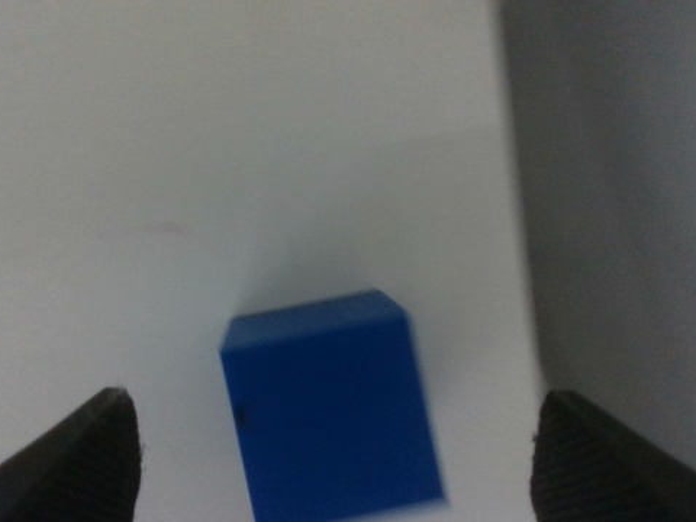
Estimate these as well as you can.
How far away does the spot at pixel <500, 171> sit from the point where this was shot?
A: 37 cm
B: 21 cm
B
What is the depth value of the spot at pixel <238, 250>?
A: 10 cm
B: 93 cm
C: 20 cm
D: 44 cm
C
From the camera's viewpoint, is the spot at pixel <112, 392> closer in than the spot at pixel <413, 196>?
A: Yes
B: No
A
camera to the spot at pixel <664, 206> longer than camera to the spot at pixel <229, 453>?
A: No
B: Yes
B
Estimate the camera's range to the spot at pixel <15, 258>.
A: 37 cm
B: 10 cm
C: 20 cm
C
